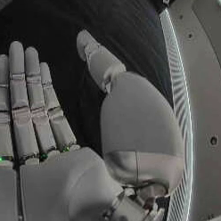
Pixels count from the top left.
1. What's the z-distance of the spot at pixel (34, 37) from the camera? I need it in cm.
~52.6 cm
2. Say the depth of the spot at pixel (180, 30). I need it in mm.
~1919 mm
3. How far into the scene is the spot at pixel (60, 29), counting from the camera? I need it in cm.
~65.4 cm
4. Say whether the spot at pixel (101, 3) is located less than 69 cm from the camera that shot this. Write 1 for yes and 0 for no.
0
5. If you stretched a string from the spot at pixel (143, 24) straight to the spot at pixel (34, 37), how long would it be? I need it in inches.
~60.1 in
